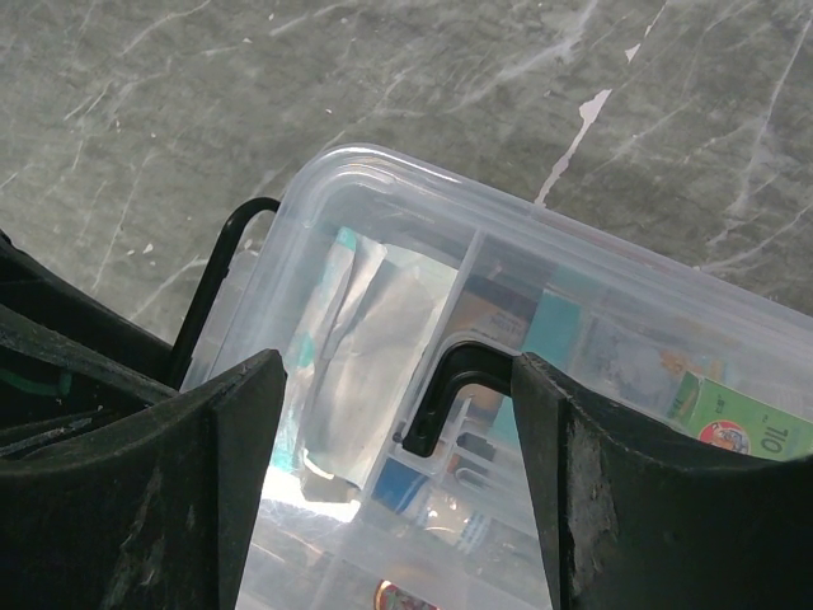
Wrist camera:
How far is the green packet at pixel <724, 418> from the end effector fingertips in cm? Number only.
Answer:
9.7
The black handle at pixel <470, 362> sideways from the fingers: how far in cm?
Answer:
2.0 right
how far away is the black handle at pixel <470, 362> from the camera in this shot
Measure in cm. Number only.
Answer:
15.3
